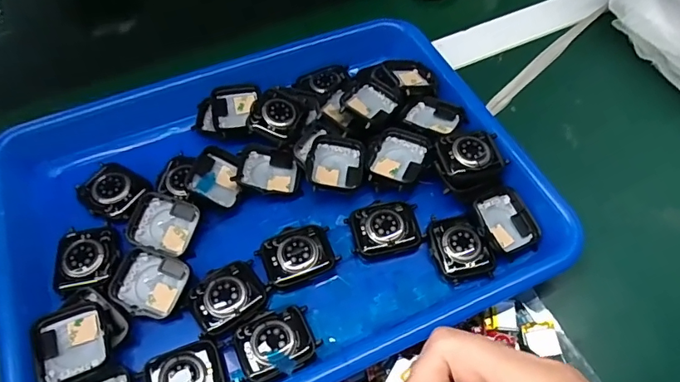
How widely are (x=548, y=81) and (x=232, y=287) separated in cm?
30.7

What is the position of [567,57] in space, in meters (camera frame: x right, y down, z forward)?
(0.196, -0.115, 0.413)

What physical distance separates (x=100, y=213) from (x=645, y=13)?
0.450 meters

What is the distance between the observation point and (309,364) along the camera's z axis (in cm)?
26.5

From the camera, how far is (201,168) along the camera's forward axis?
0.328m

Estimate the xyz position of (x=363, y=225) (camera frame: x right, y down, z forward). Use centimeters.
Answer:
(1.5, 2.2, 30.7)

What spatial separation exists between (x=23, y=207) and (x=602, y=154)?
41.1 centimetres

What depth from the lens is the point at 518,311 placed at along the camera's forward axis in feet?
0.958

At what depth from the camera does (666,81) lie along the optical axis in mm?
398

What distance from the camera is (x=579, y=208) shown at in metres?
0.356

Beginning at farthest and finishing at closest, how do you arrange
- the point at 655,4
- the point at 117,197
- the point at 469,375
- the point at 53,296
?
the point at 655,4, the point at 117,197, the point at 53,296, the point at 469,375

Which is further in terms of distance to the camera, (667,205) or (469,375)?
(667,205)

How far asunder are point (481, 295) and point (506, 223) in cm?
5.5

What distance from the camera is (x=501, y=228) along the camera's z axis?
31.3 centimetres

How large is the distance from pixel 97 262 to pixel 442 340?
0.721 feet

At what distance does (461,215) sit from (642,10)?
0.837 ft

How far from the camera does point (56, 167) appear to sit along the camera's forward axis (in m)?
0.350

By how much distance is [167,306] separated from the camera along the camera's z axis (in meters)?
0.287

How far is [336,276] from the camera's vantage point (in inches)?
11.81

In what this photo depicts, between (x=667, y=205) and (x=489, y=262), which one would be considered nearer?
(x=489, y=262)

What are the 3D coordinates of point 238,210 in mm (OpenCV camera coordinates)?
(-67, 13, 320)

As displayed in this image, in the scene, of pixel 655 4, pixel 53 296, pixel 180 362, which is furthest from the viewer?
pixel 655 4

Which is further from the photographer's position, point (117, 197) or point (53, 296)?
point (117, 197)
